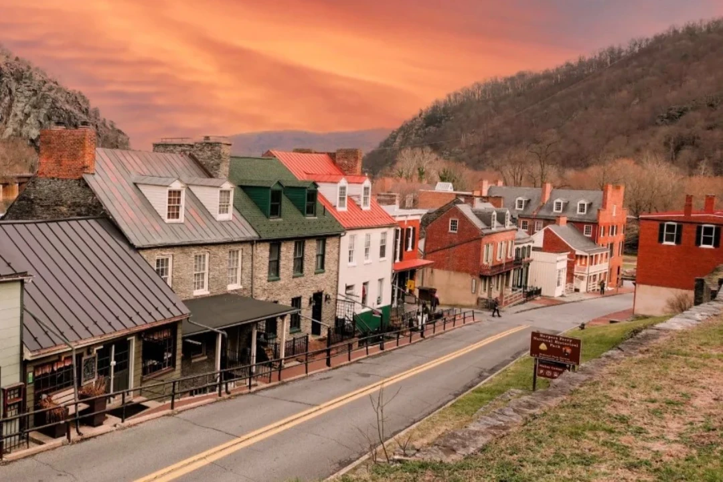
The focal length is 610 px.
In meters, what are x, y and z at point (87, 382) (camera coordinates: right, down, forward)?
(-8.00, 4.13, 17.77)

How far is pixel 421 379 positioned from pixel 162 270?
11129 mm

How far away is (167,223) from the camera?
24.3m

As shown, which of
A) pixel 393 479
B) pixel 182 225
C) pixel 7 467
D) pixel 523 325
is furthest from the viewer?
pixel 523 325

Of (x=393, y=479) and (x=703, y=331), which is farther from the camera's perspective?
(x=703, y=331)

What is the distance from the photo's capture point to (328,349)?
25.9m

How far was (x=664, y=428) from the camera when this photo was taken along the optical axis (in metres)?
10.9

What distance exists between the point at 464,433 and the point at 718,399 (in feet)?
17.8

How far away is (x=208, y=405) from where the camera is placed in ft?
63.2

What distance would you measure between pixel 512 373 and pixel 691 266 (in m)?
26.6

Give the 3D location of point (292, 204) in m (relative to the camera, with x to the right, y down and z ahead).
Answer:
(-3.65, -1.94, 32.41)

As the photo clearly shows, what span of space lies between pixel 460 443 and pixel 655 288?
41106 mm

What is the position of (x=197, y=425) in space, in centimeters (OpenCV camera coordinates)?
(-456, 514, 1698)

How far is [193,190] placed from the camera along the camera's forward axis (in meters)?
27.3

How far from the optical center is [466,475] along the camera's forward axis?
29.8 ft

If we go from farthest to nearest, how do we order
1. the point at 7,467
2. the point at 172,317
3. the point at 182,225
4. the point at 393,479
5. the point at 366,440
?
the point at 182,225
the point at 172,317
the point at 366,440
the point at 7,467
the point at 393,479

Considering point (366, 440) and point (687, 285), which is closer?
point (366, 440)

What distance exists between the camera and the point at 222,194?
90.0 feet

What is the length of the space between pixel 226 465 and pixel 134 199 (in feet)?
44.6

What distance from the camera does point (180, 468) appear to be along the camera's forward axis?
13758 millimetres

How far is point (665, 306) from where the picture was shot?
45812 mm

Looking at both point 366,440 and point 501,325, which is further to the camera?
point 501,325

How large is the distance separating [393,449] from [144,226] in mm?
13618
